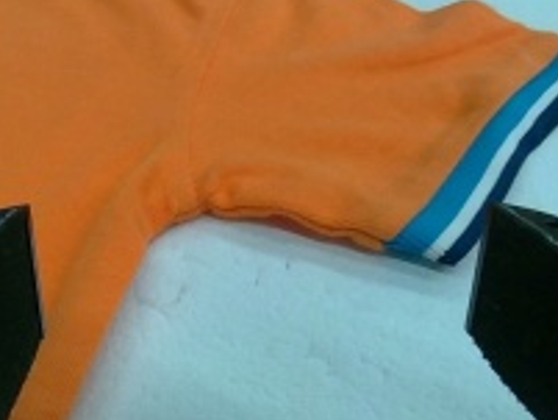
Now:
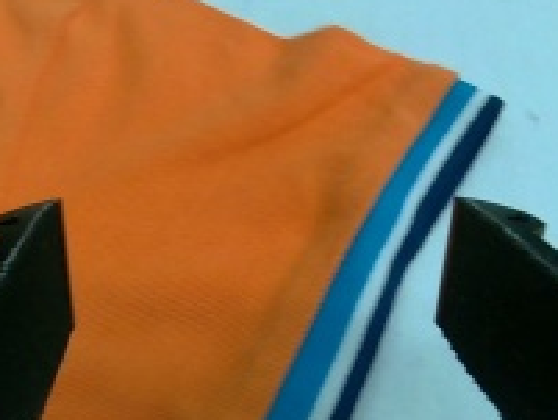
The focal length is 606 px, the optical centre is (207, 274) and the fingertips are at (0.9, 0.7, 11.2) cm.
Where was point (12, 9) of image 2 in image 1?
out of view
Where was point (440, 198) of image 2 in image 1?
[555, 116]
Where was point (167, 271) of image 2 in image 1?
[338, 127]
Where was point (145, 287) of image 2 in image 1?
[320, 133]
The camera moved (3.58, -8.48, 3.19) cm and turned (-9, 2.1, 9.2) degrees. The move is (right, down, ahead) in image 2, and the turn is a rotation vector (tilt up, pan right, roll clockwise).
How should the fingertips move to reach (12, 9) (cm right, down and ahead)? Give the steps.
Same point in image 1: out of view, so can't triangulate
Depth by eye ~ 21.6 cm
Right of the camera = (x - centre x) * depth / focal length = (12 - 207) * 21.6 / 606 = -7.0 cm
Down from the camera = (y - centre y) * depth / focal length = (9 - 274) * 21.6 / 606 = -9.4 cm
Offset = (right, down, depth) - fingertips = (-7.0, -9.4, 21.6) - (0.9, 0.7, 11.2) = (-7.9, -10.1, 10.4) cm
Would the fingertips close on that exact spot? no
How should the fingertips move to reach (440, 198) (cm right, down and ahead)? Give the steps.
Same point in image 1: (555, 116)
Lens distortion: small
Without the rotation = (555, 116) rotated by (9, -2.1, -9.2) degrees = (508, -42)
Parallax in y = -42 - 198 = -240 px
Pixels from centre = -42 - 274 = -316 px
Depth = (focal length * move down - pixels from centre * move ahead) / parallax = (606 * (-8.48) - (-316) * 3.19) / (-240) = (-5138.88 - (-1008.04)) / (-240) = -4130.84 / (-240) = 17.2 cm
Right of the camera = (x - centre x) * depth / focal length = (440 - 207) * 17.2 / 606 = 6.6 cm
Down from the camera = (y - centre y) * depth / focal length = (198 - 274) * 17.2 / 606 = -2.2 cm
Offset = (right, down, depth) - fingertips = (6.6, -2.2, 17.2) - (0.9, 0.7, 11.2) = (5.7, -2.9, 6.0) cm
Would the fingertips close on that exact spot? no
